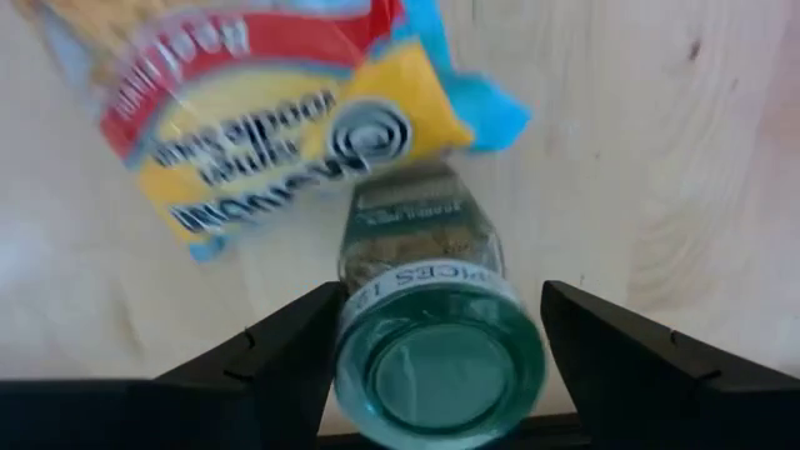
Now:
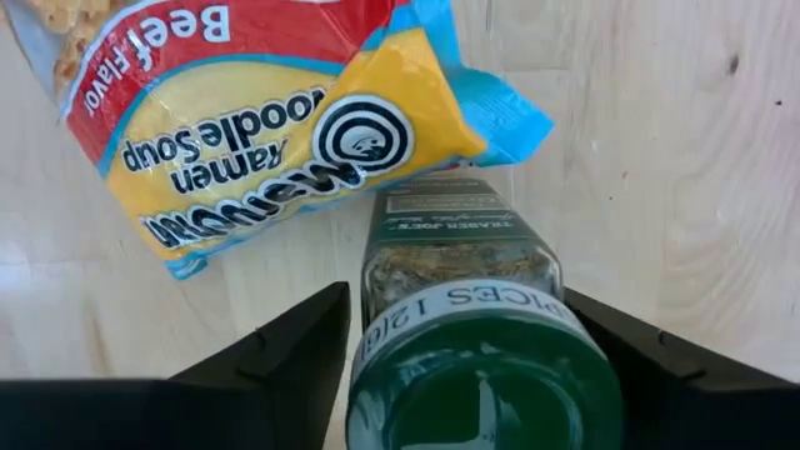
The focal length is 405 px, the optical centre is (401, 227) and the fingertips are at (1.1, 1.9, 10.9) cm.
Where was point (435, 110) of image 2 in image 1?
[431, 109]
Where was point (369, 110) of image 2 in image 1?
[374, 111]
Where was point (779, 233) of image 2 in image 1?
[735, 200]
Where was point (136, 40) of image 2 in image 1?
[165, 52]
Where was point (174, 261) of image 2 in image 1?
[198, 245]
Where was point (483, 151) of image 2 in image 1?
[471, 141]
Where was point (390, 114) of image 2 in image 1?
[392, 114]
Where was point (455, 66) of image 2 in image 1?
[448, 72]
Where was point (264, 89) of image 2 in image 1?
[280, 93]
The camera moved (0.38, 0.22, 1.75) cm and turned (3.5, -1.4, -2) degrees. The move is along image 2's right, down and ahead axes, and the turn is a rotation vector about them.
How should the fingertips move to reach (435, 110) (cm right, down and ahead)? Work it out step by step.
In image 1: (431, 109)
Lens distortion: small
With the camera's turn undone = (431, 109) rotated by (-3.5, 1.4, 2) degrees = (444, 136)
Disparity in y = 136 − 110 = 26 px
Pixels from centre = 136 − 227 = -91 px
Depth = (focal length × move down − pixels from centre × move ahead) ÷ disparity = (405 × 0.22 − (-91) × 1.75) ÷ 26 = (89.1 − (-159.25)) ÷ 26 = 248.35 ÷ 26 = 9.6 cm
Right of the camera = (x − centre x) × depth ÷ focal length = (435 − 401) × 9.6 ÷ 405 = 0.8 cm
Down from the camera = (y − centre y) × depth ÷ focal length = (110 − 227) × 9.6 ÷ 405 = -2.8 cm
From the fingertips = (right, down, depth) − fingertips = (0.8, -2.8, 9.6) − (1.1, 1.9, 10.9) = (-0.3, -4.7, -1.3) cm
Between the fingers? no
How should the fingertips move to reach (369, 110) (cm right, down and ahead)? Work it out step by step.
In image 1: (374, 111)
Lens distortion: small
With the camera's turn undone = (374, 111) rotated by (-3.5, 1.4, 2) degrees = (388, 137)
Disparity in y = 137 − 110 = 27 px
Pixels from centre = 137 − 227 = -90 px
Depth = (focal length × move down − pixels from centre × move ahead) ÷ disparity = (405 × 0.22 − (-90) × 1.75) ÷ 27 = (89.1 − (-157.5)) ÷ 27 = 246.6 ÷ 27 = 9.1 cm
Right of the camera = (x − centre x) × depth ÷ focal length = (369 − 401) × 9.1 ÷ 405 = -0.7 cm
Down from the camera = (y − centre y) × depth ÷ focal length = (110 − 227) × 9.1 ÷ 405 = -2.6 cm
From the fingertips = (right, down, depth) − fingertips = (-0.7, -2.6, 9.1) − (1.1, 1.9, 10.9) = (-1.8, -4.5, -1.8) cm
Between the fingers? no
